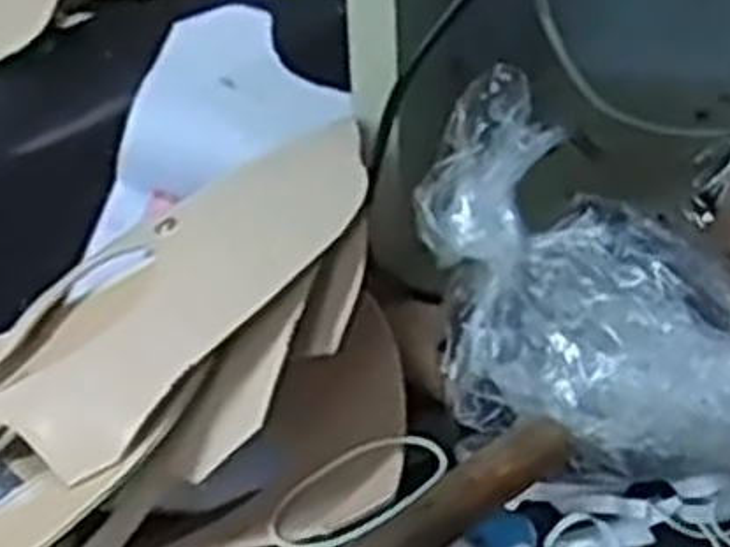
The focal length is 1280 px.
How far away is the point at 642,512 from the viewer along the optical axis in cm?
52.3

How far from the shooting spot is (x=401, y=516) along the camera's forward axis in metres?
0.48

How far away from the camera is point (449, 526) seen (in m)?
0.48

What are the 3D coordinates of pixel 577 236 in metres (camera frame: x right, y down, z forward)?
(0.092, -0.015, 0.545)

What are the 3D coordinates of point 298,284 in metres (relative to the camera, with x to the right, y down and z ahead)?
(-0.024, 0.005, 0.499)

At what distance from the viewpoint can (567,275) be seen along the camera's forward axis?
53.5cm

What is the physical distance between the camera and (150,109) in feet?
2.26

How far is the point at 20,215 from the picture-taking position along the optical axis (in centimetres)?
65.3

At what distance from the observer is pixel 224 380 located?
49.5cm

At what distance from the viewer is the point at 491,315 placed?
543 mm

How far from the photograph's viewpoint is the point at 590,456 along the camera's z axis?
51.0cm

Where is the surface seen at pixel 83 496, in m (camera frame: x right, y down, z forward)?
(-0.100, 0.082, 0.474)

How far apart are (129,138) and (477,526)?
11.46 inches

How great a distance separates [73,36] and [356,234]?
0.33 metres
